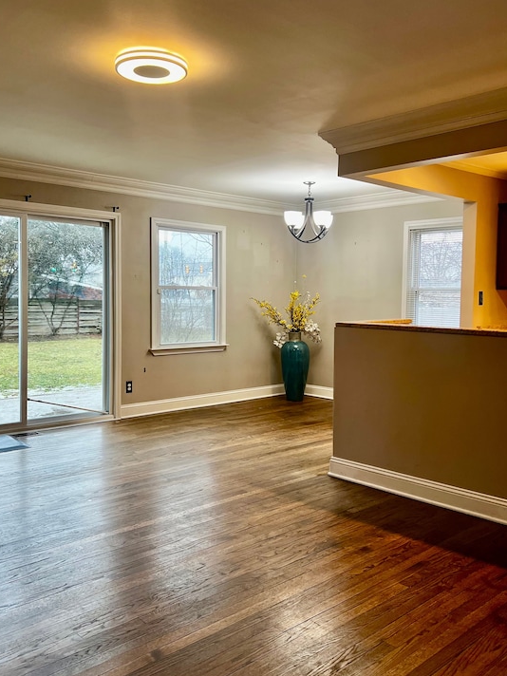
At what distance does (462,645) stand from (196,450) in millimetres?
3011

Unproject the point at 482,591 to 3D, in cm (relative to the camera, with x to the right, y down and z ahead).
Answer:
(105, 115, 267)

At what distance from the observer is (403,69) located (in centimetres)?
297

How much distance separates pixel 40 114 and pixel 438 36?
8.24 ft

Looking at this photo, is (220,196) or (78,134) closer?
(78,134)

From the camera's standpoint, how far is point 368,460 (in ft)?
13.7

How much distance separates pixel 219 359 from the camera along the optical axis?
23.3 ft

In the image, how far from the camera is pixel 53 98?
3429 mm

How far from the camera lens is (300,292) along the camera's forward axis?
7.77 metres

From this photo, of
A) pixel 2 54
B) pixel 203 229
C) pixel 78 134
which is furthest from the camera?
pixel 203 229

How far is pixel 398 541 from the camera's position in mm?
3203

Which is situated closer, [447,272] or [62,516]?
[62,516]

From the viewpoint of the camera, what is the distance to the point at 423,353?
12.7ft

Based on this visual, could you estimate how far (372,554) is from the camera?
119 inches

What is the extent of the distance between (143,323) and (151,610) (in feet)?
13.7

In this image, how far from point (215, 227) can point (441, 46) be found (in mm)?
4448

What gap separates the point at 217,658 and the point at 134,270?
15.3 ft

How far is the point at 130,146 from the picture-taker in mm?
4597

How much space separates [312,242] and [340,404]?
3399 millimetres

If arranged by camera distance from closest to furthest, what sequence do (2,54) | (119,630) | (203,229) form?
(119,630)
(2,54)
(203,229)

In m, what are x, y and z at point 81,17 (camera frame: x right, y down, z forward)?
(-0.72, -1.35, 2.40)

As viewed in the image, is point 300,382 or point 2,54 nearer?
point 2,54

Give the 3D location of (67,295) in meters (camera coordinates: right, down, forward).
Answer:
(-1.88, -0.43, 5.81)
